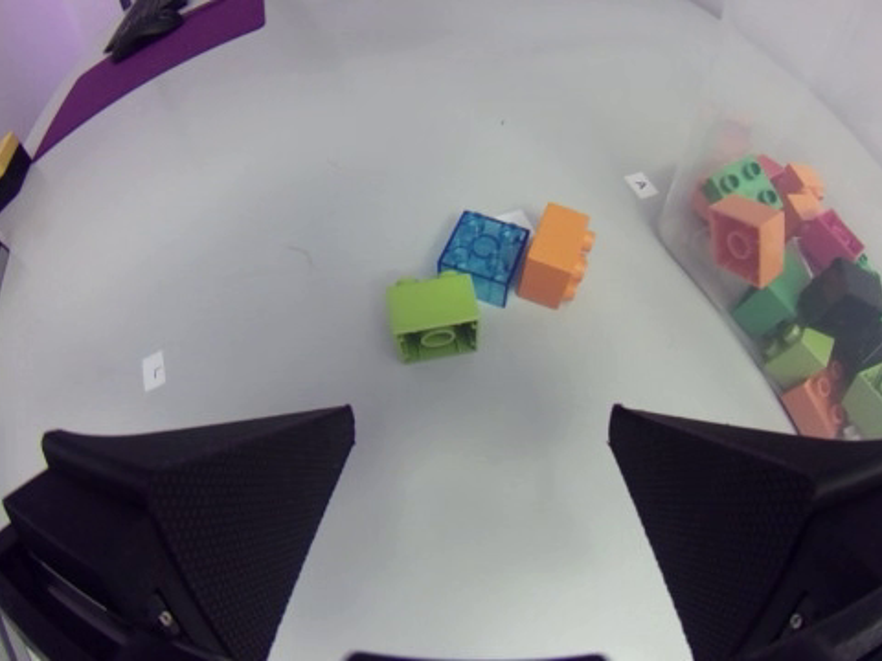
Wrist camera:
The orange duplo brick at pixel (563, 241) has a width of 2.2 centimetres.
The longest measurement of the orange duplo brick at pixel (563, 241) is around 4.2 centimetres.
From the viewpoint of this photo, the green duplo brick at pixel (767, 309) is 15.3 centimetres away.
